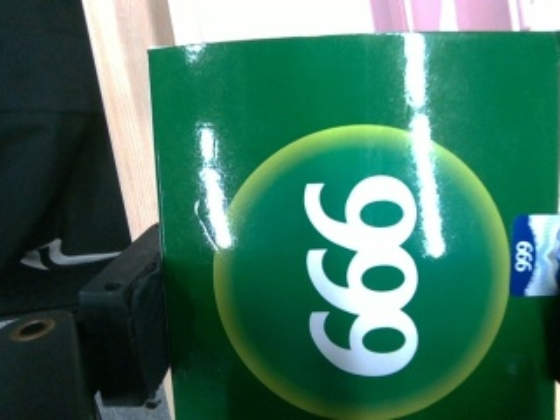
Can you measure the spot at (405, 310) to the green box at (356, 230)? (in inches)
Somewhere around 0.7in.
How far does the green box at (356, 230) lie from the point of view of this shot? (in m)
Roughly 0.069m from the viewpoint.
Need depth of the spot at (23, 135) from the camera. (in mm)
Maybe 293mm.
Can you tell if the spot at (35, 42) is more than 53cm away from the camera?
Nope.
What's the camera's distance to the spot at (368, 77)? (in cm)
Roughly 6.6cm.
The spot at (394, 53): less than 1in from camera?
Nope.
